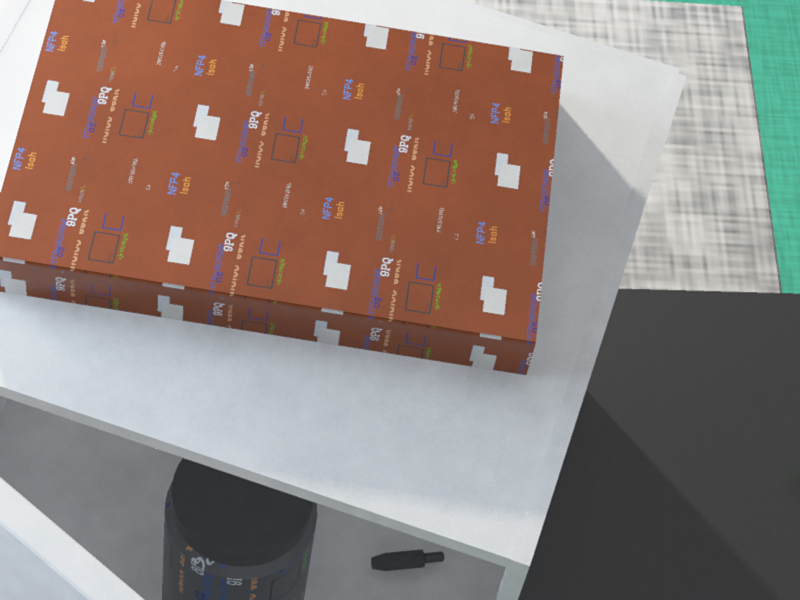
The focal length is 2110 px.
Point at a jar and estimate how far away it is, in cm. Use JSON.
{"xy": [234, 538], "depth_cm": 93.1}
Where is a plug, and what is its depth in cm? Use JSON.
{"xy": [405, 560], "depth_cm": 108.9}
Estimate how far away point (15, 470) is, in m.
1.103
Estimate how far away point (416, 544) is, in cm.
110.5
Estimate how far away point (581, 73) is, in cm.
95.0
